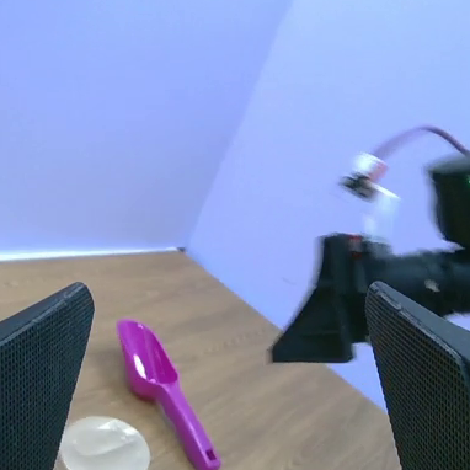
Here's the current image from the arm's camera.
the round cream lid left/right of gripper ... Left.
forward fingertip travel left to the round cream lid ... 41 mm.
